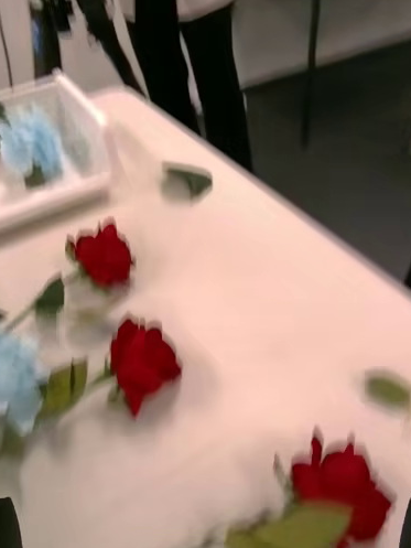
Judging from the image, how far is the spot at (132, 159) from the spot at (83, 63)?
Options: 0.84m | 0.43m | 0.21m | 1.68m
1.68m
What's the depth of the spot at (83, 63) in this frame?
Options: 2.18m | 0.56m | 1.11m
2.18m
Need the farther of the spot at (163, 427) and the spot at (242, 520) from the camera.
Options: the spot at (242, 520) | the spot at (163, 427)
the spot at (163, 427)
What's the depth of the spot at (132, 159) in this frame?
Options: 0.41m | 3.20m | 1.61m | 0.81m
0.81m
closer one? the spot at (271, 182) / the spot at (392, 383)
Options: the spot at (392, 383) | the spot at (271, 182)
the spot at (392, 383)
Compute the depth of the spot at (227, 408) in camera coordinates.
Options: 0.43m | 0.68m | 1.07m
0.43m
